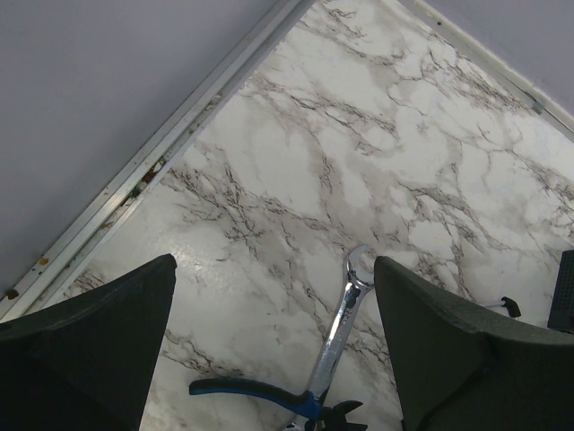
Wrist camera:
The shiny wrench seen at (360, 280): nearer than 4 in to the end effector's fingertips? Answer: no
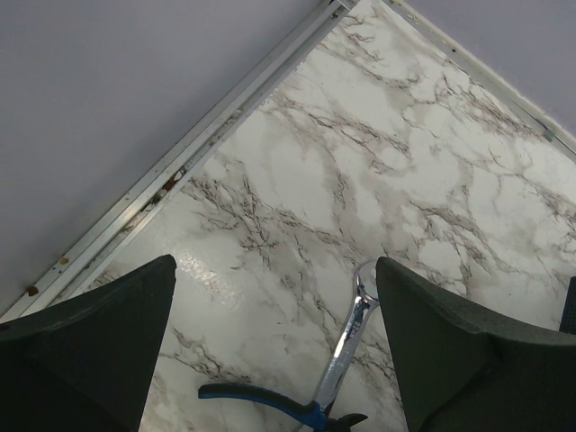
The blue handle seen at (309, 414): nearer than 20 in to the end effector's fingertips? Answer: yes
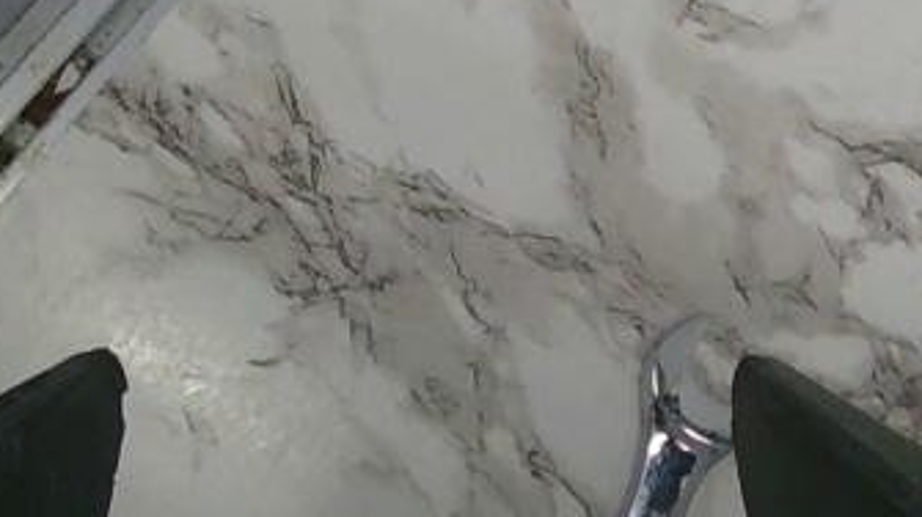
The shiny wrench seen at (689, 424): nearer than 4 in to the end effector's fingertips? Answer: no
